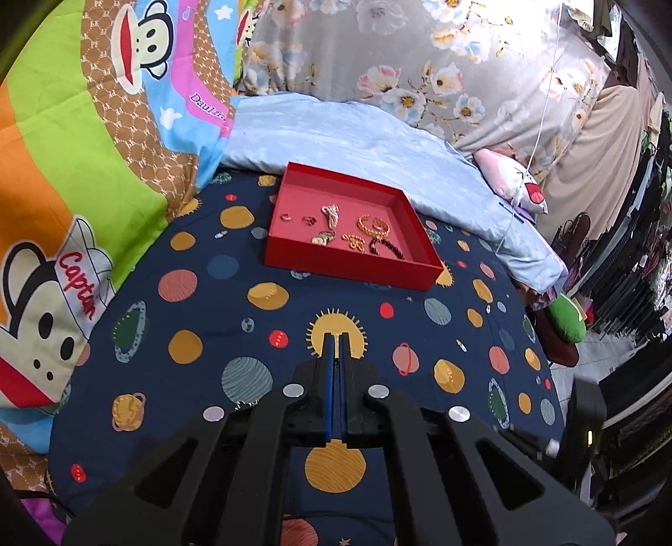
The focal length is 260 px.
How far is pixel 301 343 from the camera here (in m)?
0.26

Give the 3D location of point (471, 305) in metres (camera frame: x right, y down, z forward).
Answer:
(0.226, 0.055, 0.388)

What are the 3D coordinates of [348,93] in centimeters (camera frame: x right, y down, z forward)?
(6.1, -85.4, 101.7)

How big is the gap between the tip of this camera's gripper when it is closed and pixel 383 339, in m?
0.18

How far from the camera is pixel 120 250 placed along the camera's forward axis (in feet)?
0.72

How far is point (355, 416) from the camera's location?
0.07 meters

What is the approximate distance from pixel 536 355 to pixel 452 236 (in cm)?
32.5

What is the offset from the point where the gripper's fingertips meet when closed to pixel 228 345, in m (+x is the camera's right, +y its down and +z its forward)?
(-0.105, 0.036, 0.100)

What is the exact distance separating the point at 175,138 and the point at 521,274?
3.082 ft

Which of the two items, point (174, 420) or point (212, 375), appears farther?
point (212, 375)

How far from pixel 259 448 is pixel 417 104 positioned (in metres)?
1.37

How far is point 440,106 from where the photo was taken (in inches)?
39.45

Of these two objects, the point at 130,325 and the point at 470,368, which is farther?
the point at 470,368

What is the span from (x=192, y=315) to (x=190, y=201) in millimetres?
227

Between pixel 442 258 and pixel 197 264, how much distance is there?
0.41 metres

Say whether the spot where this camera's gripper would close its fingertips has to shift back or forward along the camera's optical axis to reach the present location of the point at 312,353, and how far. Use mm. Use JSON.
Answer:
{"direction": "forward", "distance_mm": 125}

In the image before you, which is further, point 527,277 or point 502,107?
point 502,107

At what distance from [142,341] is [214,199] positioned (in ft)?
0.90

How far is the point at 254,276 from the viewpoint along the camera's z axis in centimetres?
30.1

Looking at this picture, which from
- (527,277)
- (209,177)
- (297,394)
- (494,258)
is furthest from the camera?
(527,277)

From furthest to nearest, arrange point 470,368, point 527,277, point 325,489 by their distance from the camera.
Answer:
point 527,277, point 470,368, point 325,489

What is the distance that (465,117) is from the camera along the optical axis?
1018 mm

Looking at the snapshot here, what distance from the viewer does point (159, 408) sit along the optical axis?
0.531 ft

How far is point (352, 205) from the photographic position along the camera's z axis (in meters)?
0.49

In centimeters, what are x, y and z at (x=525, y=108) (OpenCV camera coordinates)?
(96.9, -84.0, 85.1)

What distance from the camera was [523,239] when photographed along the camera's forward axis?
0.69 metres

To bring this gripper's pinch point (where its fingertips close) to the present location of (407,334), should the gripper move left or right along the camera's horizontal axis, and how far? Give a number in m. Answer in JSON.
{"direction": "right", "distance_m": 0.089}
